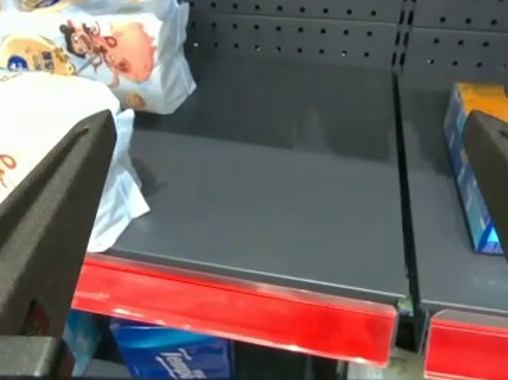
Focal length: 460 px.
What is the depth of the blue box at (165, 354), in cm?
60.4
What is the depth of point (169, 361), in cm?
61.1
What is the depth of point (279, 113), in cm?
45.1
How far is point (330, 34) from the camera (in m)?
0.508
